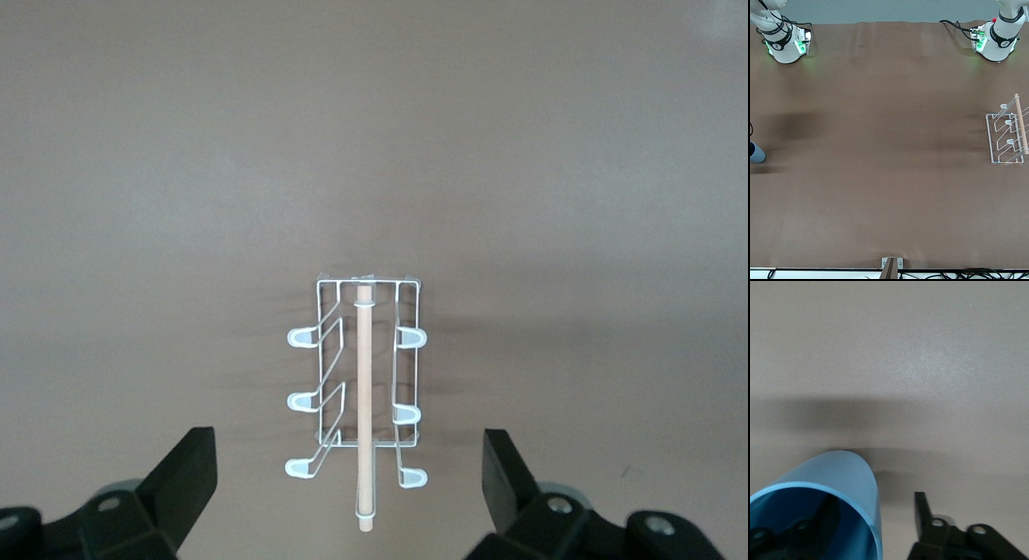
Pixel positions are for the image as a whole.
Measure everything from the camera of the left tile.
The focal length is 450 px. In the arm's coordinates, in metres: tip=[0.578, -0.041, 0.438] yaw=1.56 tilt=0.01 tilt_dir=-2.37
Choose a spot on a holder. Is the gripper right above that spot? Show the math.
Holder: at (363, 395)
Where the gripper would land: (369, 329)
Error right in the picture ≈ -0.007 m
Error up in the picture ≈ -0.066 m
Picture right, in the arm's axes = (cos(yaw), sin(yaw)) = (cos(1.56), sin(1.56)) = (0.011, 1.000)
Picture up, in the arm's axes = (-sin(yaw), cos(yaw)) = (-1.000, 0.011)
Move = error right × picture right + error up × picture up = -0.007 × (0.011, 1.000) + (-0.066) × (-1.000, 0.011) = (0.066, -0.008) m
Target = tip + move = (0.578, -0.041) + (0.066, -0.008) = (0.644, -0.049) m
Length of the move = √(0.066² + (-0.008)²) = 0.066 m
Lined up (within 0.02 m)? 0.066 ≥ 0.02, so no
